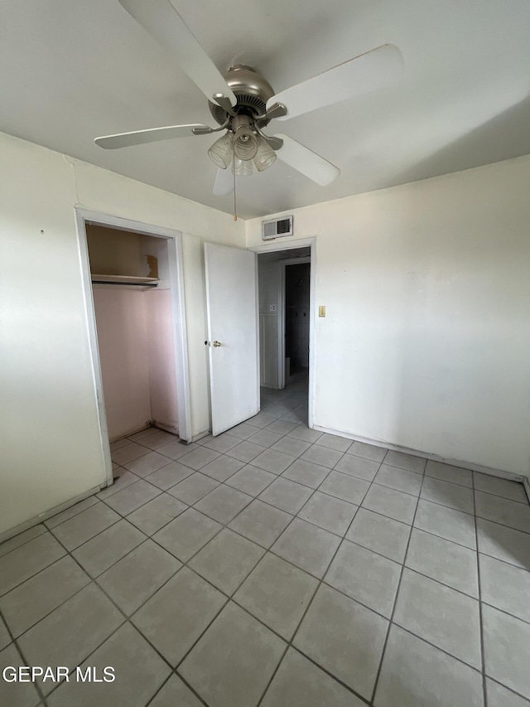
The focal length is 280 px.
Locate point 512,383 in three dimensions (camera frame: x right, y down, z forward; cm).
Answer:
(182, 22, 208)

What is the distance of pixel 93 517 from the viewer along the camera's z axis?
1.87 m

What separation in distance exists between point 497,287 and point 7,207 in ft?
10.5

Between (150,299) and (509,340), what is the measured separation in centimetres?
321

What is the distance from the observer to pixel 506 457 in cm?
217

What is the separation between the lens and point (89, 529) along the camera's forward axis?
1770mm

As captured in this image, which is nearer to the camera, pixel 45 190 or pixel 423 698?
pixel 423 698

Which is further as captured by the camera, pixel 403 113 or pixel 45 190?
pixel 45 190

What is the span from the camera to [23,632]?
1210 mm

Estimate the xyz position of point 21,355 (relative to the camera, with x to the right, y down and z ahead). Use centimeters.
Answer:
(-147, 2, 171)

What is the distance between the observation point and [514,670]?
3.47 ft

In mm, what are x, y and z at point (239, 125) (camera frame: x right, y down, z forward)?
(-99, -891, 1107)

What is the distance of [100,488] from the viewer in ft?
7.02

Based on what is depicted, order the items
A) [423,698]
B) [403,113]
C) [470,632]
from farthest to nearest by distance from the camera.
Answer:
[403,113]
[470,632]
[423,698]

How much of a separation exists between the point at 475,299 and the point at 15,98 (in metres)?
2.97

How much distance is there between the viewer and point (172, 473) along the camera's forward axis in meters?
2.33

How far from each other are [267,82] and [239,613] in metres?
2.23

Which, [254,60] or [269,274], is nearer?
[254,60]

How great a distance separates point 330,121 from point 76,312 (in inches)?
75.8

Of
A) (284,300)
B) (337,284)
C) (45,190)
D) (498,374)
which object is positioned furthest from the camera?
(284,300)

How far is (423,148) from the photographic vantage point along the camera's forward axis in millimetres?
1775

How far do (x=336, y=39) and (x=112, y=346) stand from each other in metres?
2.84

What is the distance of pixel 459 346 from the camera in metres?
2.24
